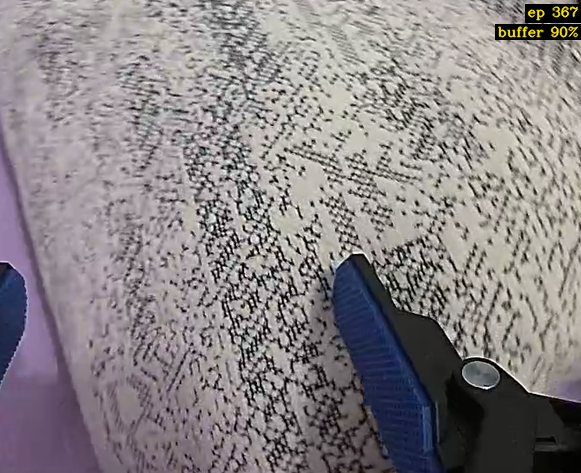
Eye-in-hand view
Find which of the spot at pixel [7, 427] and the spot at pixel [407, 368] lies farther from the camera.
the spot at pixel [7, 427]
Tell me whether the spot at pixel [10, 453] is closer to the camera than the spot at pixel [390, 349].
no
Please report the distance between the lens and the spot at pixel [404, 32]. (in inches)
approx. 5.5 in
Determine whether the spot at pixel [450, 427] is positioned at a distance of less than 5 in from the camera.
yes
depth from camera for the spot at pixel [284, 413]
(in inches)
approx. 4.5 in
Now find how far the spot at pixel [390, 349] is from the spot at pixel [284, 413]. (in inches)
approx. 1.3 in
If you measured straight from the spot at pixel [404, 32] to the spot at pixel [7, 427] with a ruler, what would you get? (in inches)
approx. 7.8 in
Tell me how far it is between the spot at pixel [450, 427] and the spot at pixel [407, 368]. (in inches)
approx. 0.5 in
